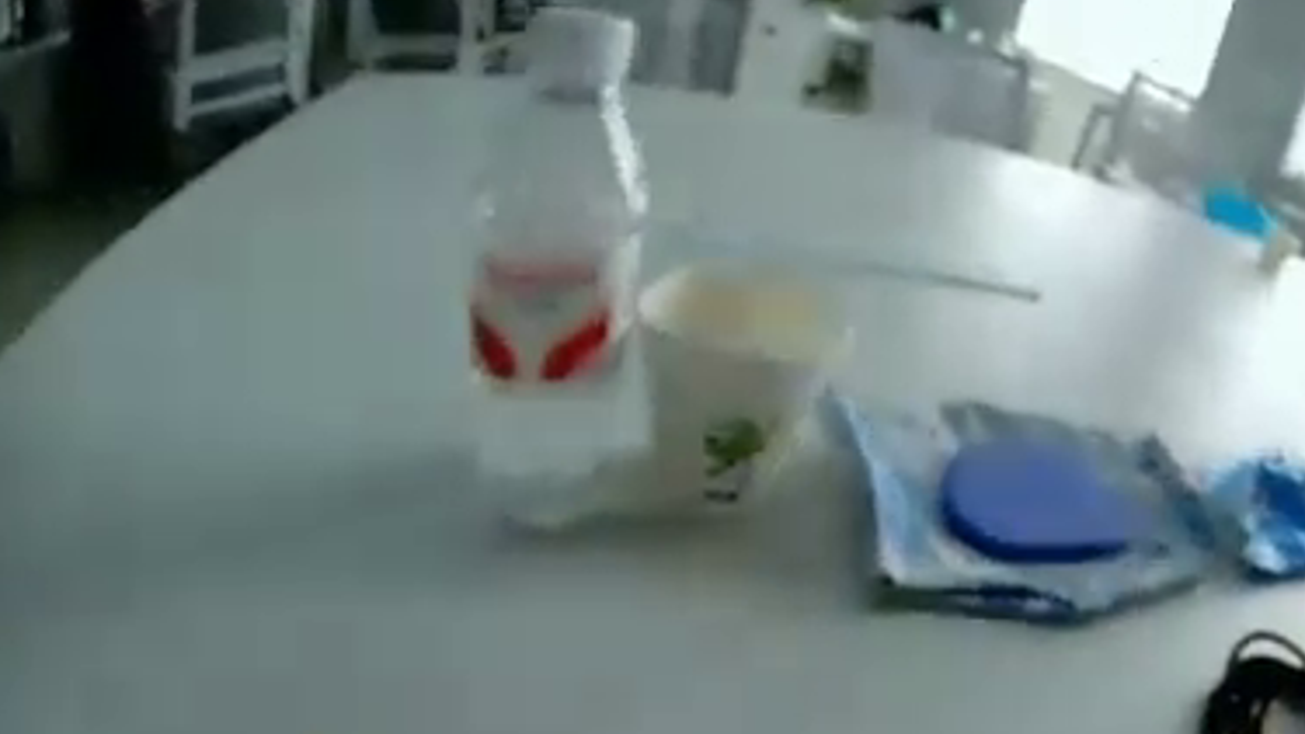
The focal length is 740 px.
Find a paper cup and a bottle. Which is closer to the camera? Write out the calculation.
Paper cup: pixel (718, 415), depth ≈ 24.7 cm
Bottle: pixel (565, 182), depth ≈ 19.4 cm
Compare the depths: 19.4 < 24.7
Closer: bottle
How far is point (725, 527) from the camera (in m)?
0.29
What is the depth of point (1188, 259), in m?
0.85
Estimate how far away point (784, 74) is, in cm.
285.0
